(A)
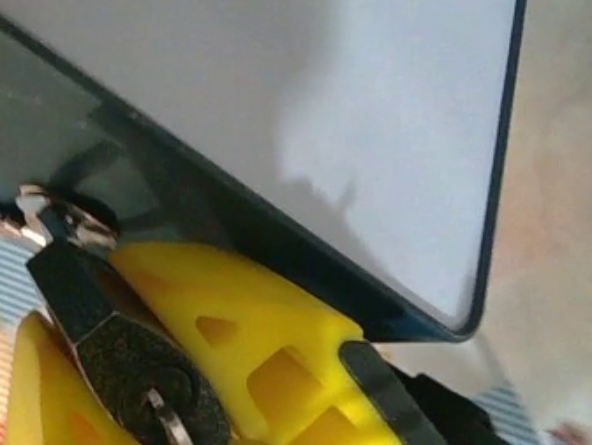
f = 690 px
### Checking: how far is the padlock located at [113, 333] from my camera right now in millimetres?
86

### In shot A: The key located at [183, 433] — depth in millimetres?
87

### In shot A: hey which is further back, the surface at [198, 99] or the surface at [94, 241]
surface at [94, 241]

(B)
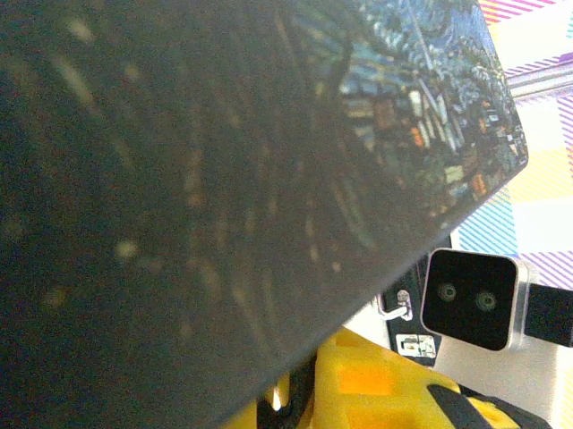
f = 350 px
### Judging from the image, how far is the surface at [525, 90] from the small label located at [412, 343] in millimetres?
507

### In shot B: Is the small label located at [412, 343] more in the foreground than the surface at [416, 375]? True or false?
false

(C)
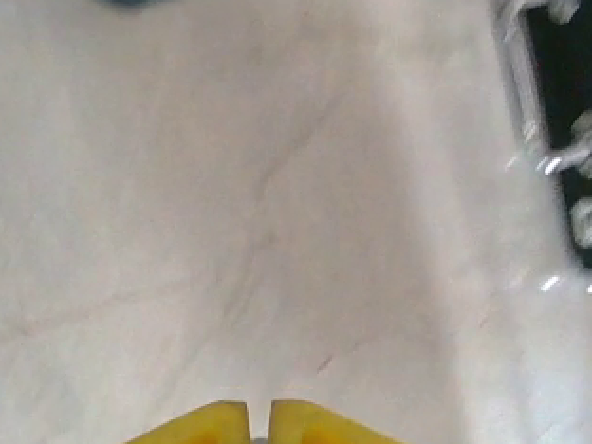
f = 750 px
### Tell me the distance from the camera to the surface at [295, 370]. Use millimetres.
263

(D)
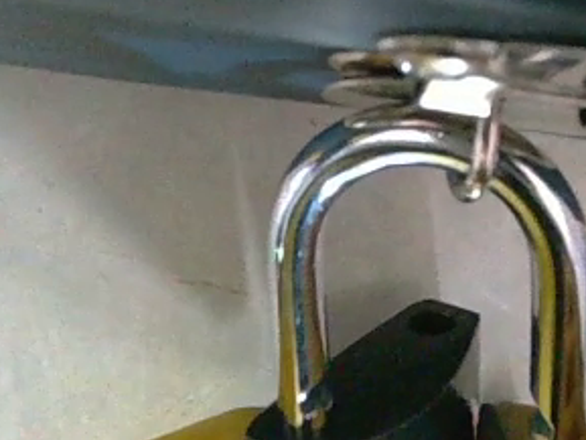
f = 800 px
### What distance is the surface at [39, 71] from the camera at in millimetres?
99

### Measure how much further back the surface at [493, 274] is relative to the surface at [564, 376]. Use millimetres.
30

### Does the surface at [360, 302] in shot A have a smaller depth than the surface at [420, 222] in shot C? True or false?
true

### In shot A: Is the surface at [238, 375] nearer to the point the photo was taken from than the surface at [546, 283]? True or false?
true

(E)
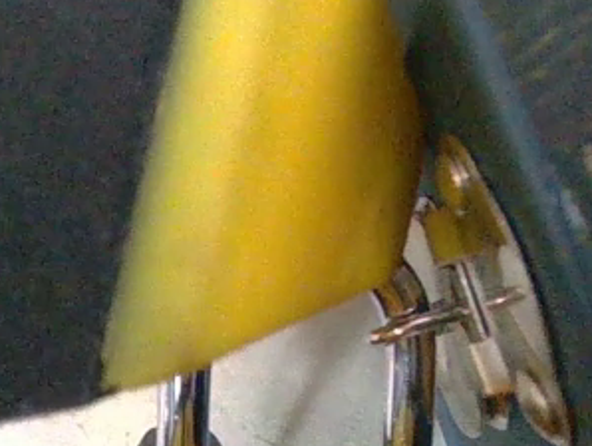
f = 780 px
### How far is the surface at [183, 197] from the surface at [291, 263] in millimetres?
10

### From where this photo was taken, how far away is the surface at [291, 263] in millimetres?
49

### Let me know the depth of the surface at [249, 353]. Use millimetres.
119

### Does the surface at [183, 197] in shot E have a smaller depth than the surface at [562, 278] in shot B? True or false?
true

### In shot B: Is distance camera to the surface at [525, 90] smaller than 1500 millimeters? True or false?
true

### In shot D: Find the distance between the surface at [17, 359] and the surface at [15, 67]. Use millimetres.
35

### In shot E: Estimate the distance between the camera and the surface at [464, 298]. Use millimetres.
68

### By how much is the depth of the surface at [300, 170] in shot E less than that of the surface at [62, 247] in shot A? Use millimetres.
53

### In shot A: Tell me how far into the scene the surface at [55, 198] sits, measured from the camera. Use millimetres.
127

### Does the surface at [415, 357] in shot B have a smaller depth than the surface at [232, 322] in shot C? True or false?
false

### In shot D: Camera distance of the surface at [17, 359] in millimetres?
102

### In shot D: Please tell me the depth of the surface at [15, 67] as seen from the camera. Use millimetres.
99

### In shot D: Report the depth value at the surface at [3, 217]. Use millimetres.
100

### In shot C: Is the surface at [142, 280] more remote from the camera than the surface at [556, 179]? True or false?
false

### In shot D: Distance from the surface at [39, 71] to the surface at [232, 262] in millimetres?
33

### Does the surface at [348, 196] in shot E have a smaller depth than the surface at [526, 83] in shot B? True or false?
true

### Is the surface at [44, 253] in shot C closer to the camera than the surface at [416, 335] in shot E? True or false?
false

